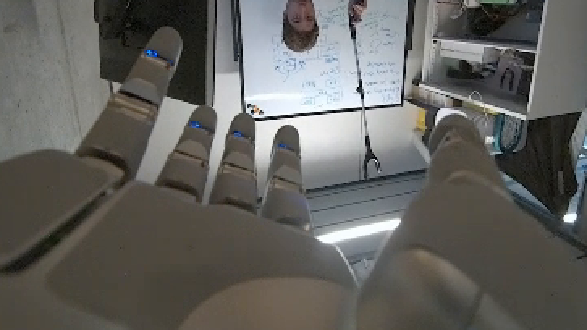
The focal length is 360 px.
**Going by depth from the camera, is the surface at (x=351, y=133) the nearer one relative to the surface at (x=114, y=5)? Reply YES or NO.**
NO.

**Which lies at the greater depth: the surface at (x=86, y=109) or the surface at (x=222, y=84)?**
The surface at (x=222, y=84).

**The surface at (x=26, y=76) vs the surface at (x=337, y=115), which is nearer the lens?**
The surface at (x=26, y=76).

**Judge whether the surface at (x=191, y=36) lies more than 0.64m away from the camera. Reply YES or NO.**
YES.

